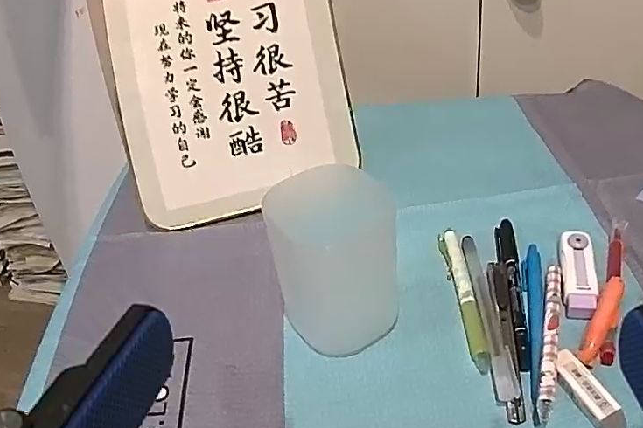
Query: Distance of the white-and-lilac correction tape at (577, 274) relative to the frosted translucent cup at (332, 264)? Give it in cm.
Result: 17.9 cm.
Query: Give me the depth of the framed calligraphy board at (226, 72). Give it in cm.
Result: 42.0 cm.
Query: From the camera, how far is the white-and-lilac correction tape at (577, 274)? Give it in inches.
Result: 13.9 in.
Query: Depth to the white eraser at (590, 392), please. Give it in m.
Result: 0.275 m.
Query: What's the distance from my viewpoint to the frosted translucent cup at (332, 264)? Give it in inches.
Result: 10.8 in.
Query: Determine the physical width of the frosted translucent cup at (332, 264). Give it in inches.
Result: 2.8 in.
